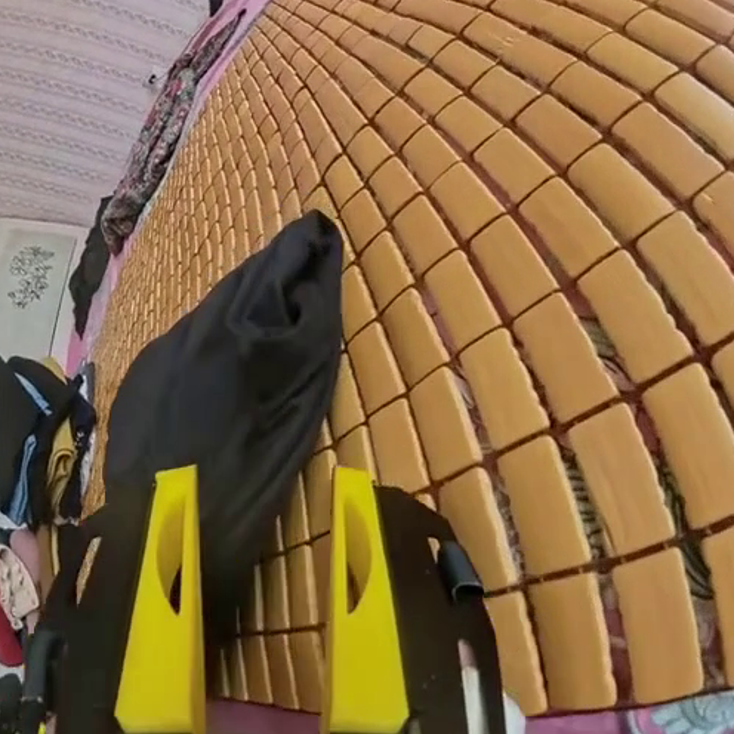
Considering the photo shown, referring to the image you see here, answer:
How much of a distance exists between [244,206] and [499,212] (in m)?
0.258

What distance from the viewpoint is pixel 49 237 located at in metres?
1.467

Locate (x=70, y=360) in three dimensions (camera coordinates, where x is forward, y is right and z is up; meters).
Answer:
(1.229, -1.027, 0.072)

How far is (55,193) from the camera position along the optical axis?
145.6 cm

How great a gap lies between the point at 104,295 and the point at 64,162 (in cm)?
96.5

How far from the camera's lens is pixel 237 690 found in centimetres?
16.8

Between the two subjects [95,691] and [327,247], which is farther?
[327,247]

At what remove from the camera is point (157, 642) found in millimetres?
53

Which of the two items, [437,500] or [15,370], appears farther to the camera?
[15,370]

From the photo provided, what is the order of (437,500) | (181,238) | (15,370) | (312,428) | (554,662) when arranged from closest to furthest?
1. (554,662)
2. (437,500)
3. (312,428)
4. (181,238)
5. (15,370)

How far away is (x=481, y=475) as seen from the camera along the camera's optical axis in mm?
126

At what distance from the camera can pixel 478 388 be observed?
0.450ft

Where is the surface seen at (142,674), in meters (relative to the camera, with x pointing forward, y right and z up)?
(0.047, -0.034, -0.049)

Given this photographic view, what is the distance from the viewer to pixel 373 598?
0.071 metres

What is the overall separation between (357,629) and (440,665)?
1.6 centimetres

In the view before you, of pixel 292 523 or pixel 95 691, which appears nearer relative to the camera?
pixel 95 691

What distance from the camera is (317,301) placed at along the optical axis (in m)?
0.193

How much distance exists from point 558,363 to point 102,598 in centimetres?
13.0

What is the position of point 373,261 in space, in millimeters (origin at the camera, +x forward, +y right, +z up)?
(190, 4, 47)

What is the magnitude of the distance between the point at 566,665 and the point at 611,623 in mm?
17

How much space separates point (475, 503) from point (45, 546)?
837mm

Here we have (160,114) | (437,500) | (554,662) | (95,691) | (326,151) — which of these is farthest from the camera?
(160,114)

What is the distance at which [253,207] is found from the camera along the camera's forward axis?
32.8 cm
